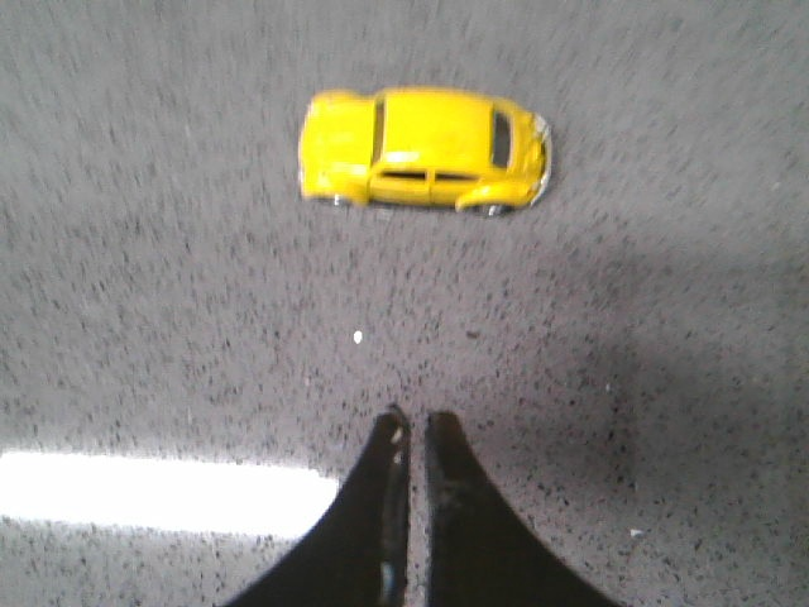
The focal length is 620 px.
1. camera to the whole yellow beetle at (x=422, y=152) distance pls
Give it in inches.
I'd say 9.7 inches.
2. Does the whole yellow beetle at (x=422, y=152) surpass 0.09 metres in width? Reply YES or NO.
NO.
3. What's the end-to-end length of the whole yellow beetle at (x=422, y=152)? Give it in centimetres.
I'd say 11.0 centimetres.
